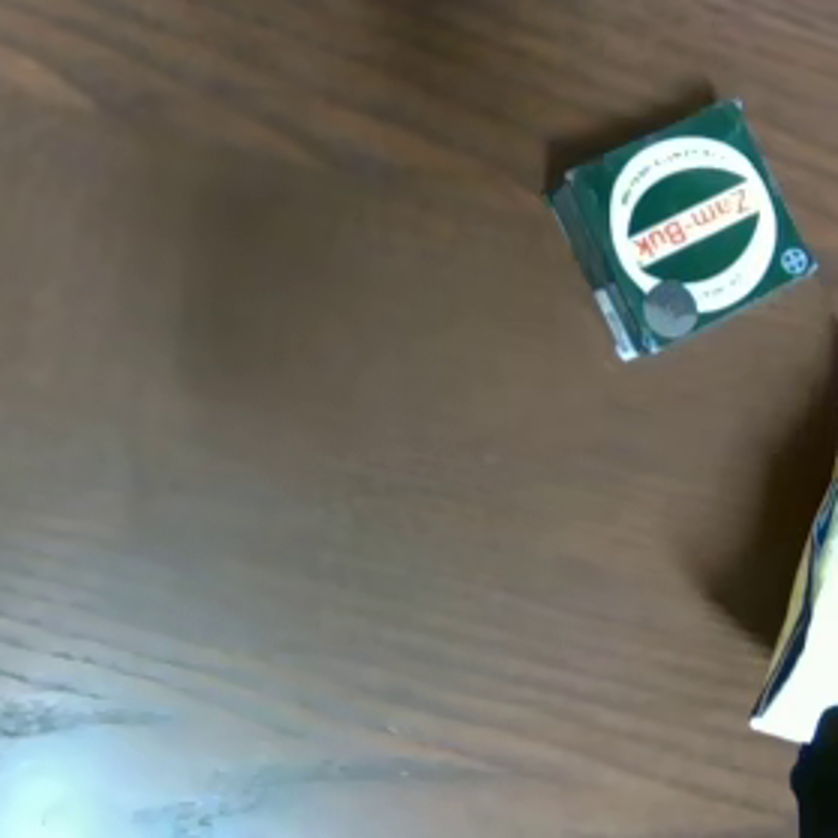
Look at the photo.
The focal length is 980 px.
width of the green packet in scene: 2.5 inches
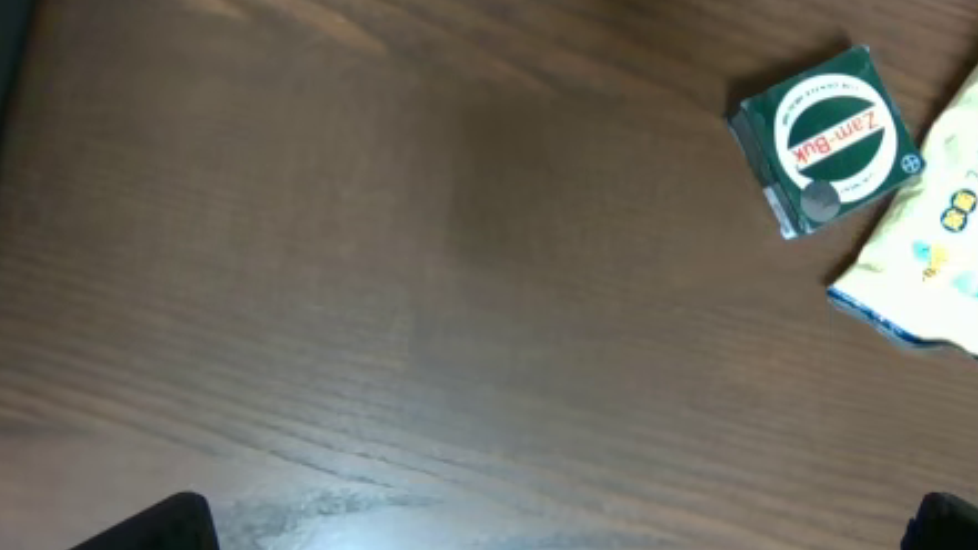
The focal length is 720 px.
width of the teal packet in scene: 2.6 inches
